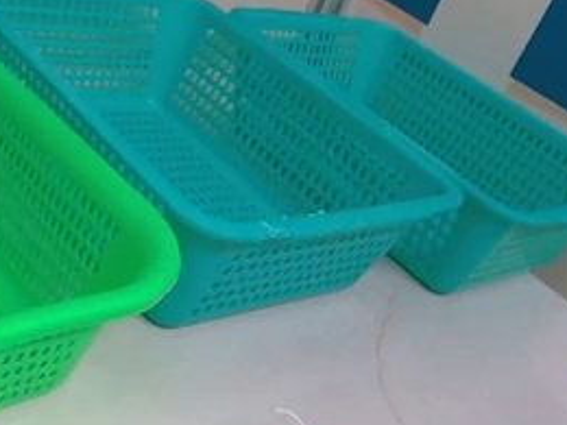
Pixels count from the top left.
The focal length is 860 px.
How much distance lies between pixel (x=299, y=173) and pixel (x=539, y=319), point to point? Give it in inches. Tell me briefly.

Looks like 9.3 inches.

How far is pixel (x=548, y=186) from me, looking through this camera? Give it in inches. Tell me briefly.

Roughly 33.7 inches.

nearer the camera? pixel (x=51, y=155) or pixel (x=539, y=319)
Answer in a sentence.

I'd say pixel (x=51, y=155).

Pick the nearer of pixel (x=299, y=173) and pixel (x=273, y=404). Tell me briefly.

Looks like pixel (x=273, y=404).

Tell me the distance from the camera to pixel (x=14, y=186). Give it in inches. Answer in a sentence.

It's roughly 19.6 inches from the lens.

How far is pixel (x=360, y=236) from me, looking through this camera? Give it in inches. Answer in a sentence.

The camera is 22.6 inches from pixel (x=360, y=236).

